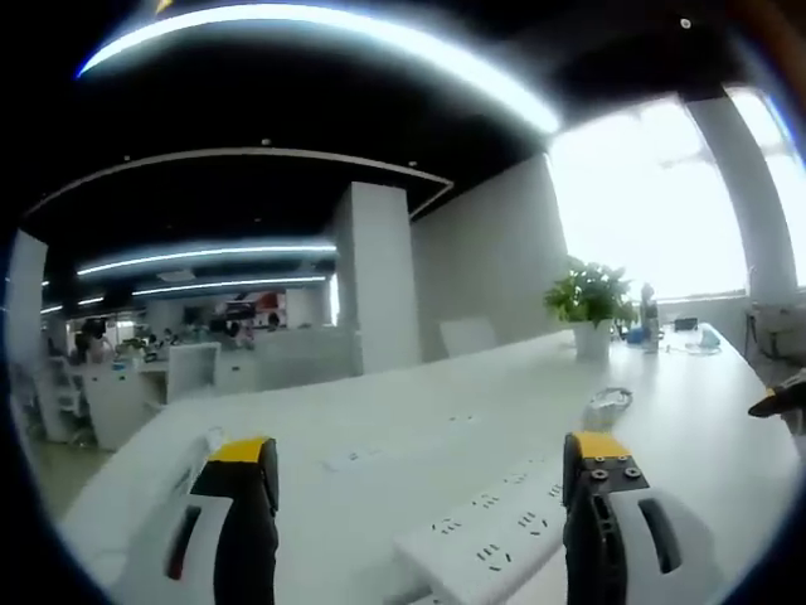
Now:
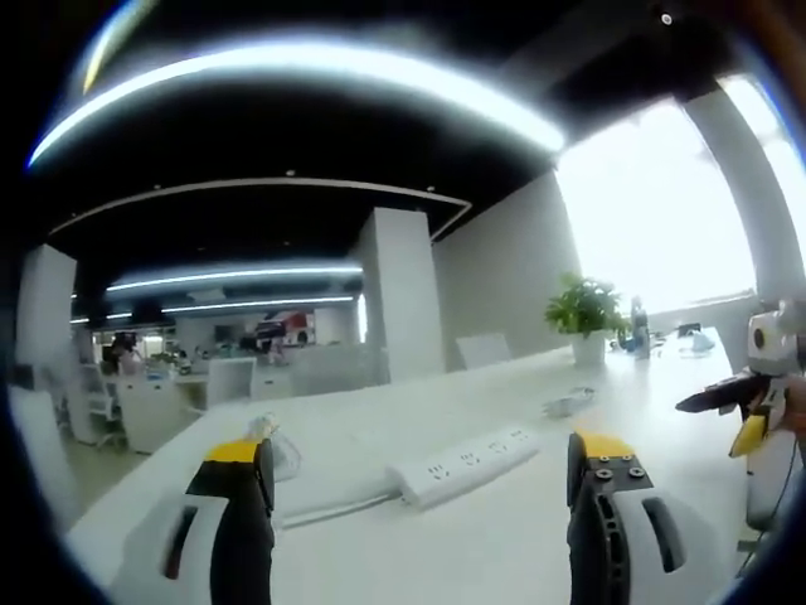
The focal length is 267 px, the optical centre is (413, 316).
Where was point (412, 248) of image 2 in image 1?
[389, 227]
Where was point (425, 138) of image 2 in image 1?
[412, 110]
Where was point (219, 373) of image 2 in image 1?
[180, 360]
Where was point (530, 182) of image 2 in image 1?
[518, 163]
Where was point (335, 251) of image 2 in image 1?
[308, 228]
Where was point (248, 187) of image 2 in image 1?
[221, 158]
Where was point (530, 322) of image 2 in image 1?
[516, 307]
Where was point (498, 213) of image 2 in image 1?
[482, 194]
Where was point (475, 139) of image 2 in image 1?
[465, 115]
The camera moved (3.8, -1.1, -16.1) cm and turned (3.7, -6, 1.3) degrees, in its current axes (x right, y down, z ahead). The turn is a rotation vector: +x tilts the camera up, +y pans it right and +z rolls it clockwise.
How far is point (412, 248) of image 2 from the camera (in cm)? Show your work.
Same point in image 1: (389, 227)
Lens distortion: small
With the camera's turn undone = (389, 227) rotated by (-3.7, 6, -1.3) degrees = (415, 246)
Parallax in x = 415 - 412 = 3 px, too small to triangulate
Depth by eye: about 312.1 cm
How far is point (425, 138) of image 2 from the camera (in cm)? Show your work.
Same point in image 1: (412, 110)
Lens distortion: too large to triangulate
Depth by eye: about 205.3 cm
